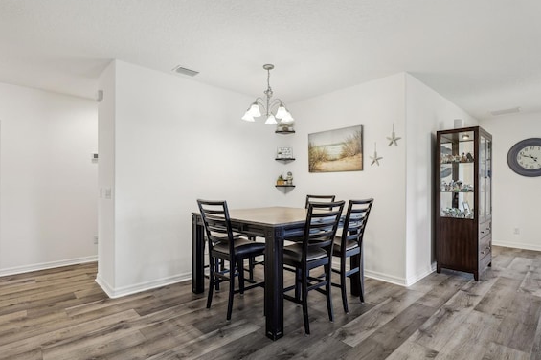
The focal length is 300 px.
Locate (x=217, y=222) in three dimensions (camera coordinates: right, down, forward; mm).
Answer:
(-461, 375, 2637)

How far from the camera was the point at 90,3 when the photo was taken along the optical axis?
2.20 meters

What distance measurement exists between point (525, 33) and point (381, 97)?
4.50ft

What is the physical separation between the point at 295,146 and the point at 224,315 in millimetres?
2868

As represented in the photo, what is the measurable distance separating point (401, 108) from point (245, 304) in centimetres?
275

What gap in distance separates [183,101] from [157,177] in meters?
0.99

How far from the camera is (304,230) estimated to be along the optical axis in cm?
245

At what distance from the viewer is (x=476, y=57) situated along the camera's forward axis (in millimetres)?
3141

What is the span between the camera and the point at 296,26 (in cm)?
249

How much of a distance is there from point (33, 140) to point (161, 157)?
2073 millimetres

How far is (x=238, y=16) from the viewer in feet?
7.74

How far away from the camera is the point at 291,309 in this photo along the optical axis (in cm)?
273

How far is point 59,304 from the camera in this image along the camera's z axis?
286cm

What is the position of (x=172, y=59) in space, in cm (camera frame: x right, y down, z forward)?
(-101, -124, 316)

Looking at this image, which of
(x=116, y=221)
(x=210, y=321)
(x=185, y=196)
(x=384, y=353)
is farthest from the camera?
(x=185, y=196)

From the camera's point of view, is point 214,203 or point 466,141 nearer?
point 214,203

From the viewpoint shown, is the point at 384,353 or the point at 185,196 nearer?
the point at 384,353

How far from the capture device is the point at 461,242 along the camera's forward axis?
376 centimetres

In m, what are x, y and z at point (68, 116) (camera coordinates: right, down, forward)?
(-2.90, -0.91, 4.37)

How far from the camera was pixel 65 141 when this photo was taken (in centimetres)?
435

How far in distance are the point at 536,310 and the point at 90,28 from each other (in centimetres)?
460

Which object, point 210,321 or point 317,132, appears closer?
point 210,321

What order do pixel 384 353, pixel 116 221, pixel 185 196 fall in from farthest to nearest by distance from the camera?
pixel 185 196
pixel 116 221
pixel 384 353
